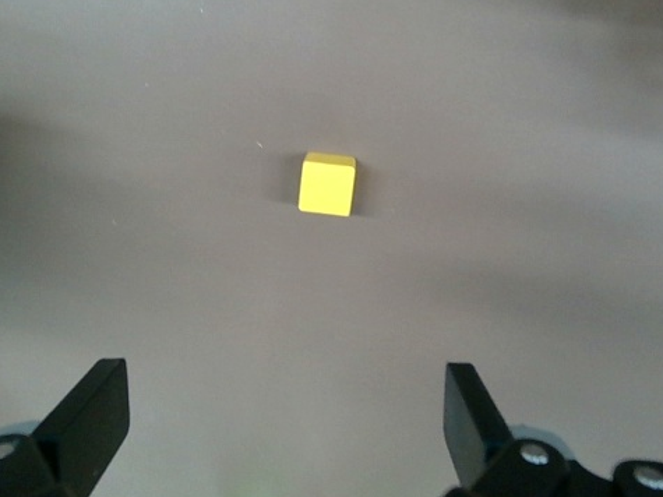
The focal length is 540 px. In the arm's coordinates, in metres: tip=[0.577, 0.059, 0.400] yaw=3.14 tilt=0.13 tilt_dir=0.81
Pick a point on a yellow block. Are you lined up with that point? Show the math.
Yellow block: pixel (327, 184)
Spot straight below the gripper: (347, 161)
Error right in the picture ≈ -0.018 m
Error up in the picture ≈ -0.020 m
Picture right, in the arm's axes = (cos(yaw), sin(yaw)) = (cos(3.14), sin(3.14)) = (-1.000, 0.002)
Picture up, in the arm's axes = (-sin(yaw), cos(yaw)) = (-0.002, -1.000)
Move = error right × picture right + error up × picture up = -0.018 × (-1.000, 0.002) + (-0.020) × (-0.002, -1.000) = (0.018, 0.020) m
Goal = tip + move = (0.577, 0.059) + (0.018, 0.020) = (0.595, 0.079) m
Distance to move = √(0.018² + 0.020²) = 0.027 m
Lined up (within 0.02 m)? 0.027 ≥ 0.02, so no
